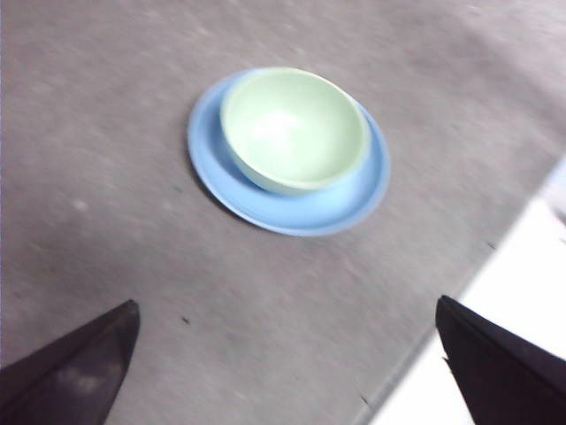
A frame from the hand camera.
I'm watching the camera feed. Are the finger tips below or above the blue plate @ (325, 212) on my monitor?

below

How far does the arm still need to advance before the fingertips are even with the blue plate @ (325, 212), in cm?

26.1

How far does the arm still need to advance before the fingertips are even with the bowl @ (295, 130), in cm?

33.4

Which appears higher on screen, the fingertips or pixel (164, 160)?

pixel (164, 160)

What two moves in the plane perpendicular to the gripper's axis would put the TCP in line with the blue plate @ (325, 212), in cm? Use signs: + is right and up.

3.3, -6.5

